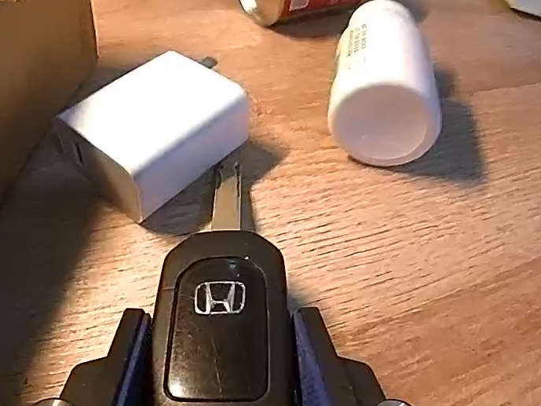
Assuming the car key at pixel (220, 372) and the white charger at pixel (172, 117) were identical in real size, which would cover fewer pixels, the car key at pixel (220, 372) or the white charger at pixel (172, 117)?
The white charger
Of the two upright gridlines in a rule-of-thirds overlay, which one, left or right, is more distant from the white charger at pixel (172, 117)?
Right
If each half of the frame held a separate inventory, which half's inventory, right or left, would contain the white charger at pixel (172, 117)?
Left
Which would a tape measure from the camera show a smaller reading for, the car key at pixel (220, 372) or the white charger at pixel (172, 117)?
The car key
